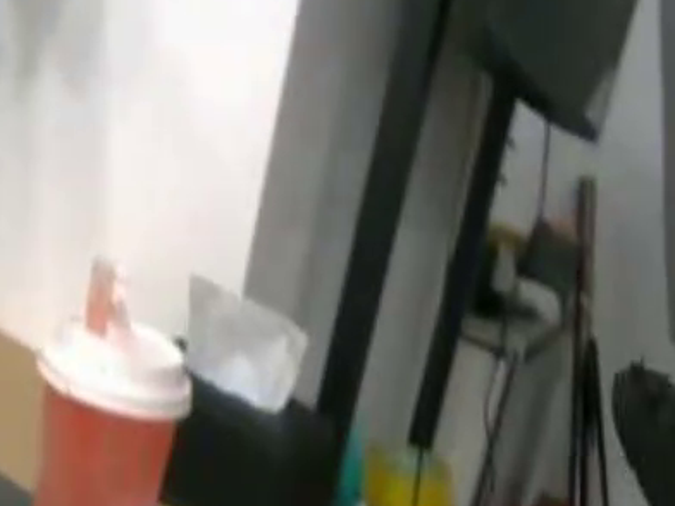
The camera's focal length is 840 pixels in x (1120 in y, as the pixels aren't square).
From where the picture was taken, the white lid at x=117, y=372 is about 43.6 cm away.
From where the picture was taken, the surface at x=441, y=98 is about 127.6 cm away.
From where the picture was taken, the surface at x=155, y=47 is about 98.8 cm away.
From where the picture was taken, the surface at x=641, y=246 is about 279.0 cm away.
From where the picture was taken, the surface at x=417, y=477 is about 110.3 cm away.
